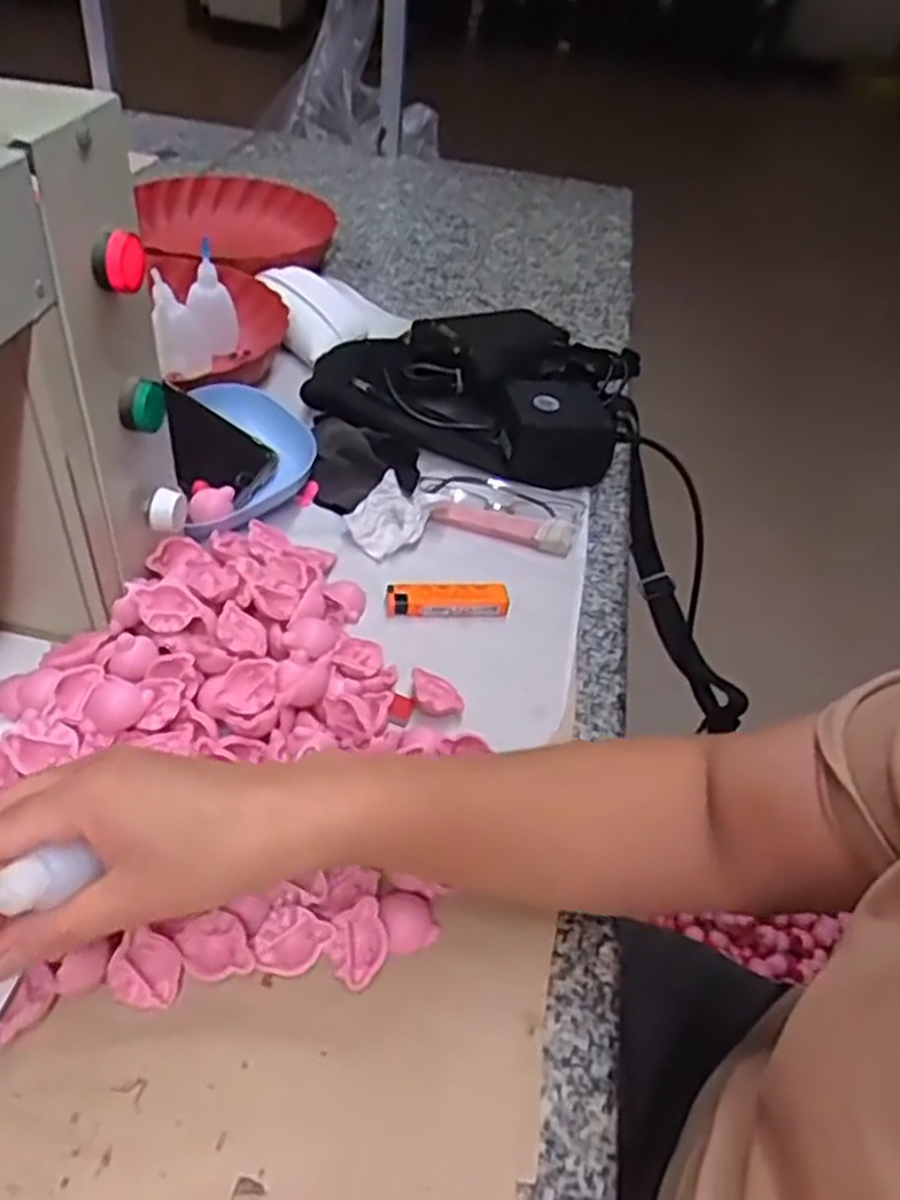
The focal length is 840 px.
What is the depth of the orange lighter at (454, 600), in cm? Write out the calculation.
Opposite edges: (384, 600), (509, 600)
Real size ≈ 8.4 cm
Size in the image = 509 − 384 = 125 px
Depth = focal length × real size / size in the image = 840 × 8.4 / 125 = 56.4 cm
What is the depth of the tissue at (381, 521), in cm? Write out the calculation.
Opposite edges: (359, 549), (413, 495)
Real size ≈ 5.5 cm
Size in the image = √((413 − 359)² + (549 − 495)²) = 76 px
Depth = focal length × real size / size in the image = 840 × 5.5 / 76 = 60.8 cm
